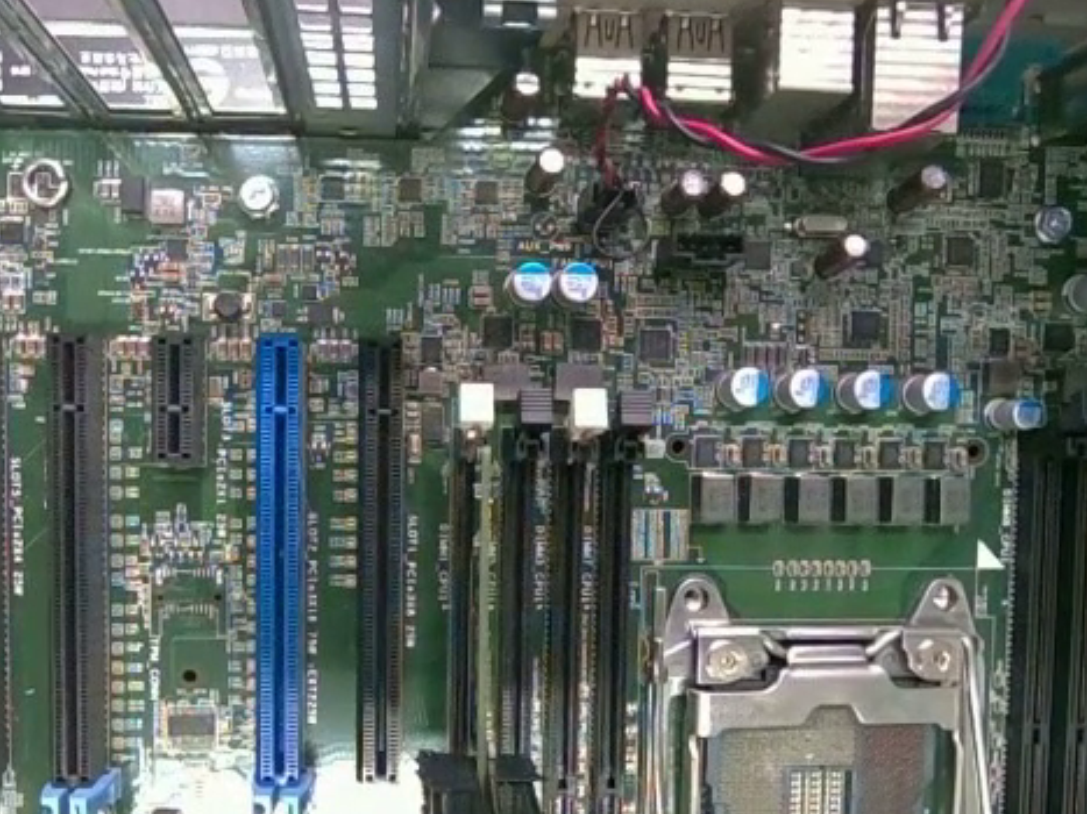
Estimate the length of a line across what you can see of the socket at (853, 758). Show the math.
Actual span: about 6.4 cm
Endpoints: (694, 771), (977, 748)
Span in the image = sqrt((977 - 694)^2 + (771 - 748)^2) = 284 px
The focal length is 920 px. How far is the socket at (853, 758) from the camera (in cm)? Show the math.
Depth = focal length * actual span / span in the image = 920 * 6.4 / 284 = 20.7 cm
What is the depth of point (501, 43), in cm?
17.7
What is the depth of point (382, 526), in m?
0.190
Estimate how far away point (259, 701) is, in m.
0.185
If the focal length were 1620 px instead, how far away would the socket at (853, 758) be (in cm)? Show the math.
Depth = focal length * actual span / span in the image = 1620 * 6.4 / 284 = 36.5 cm
